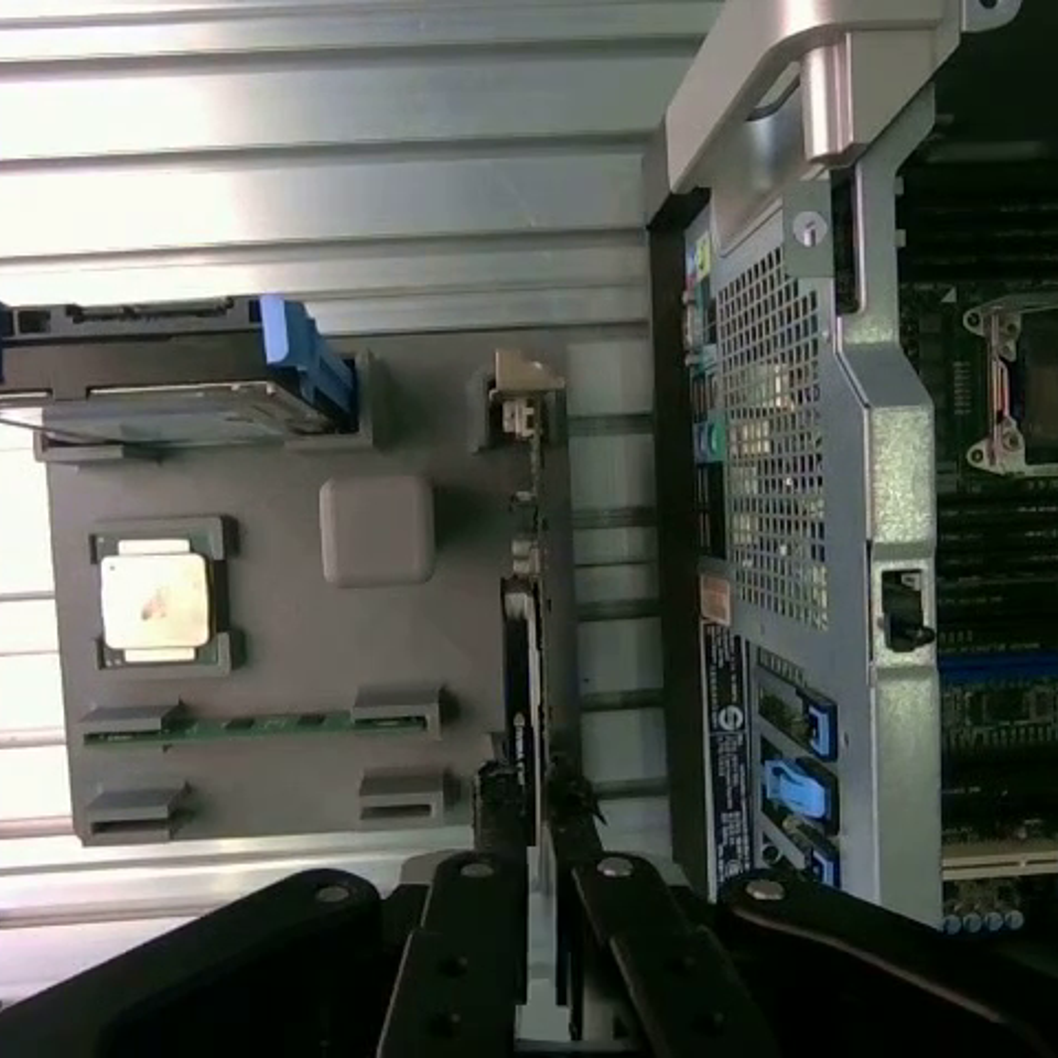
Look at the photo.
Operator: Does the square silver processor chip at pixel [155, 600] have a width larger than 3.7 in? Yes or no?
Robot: no
